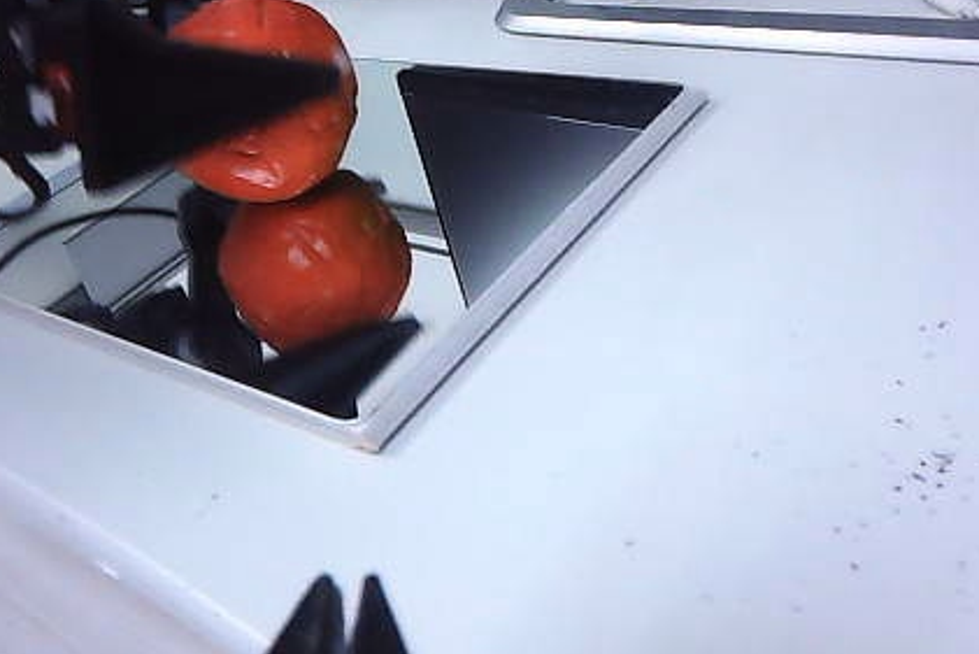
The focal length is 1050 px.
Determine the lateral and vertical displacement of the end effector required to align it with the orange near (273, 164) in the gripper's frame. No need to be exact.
2 in to the left, then 4 in down
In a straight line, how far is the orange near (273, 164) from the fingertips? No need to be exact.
around 11 in
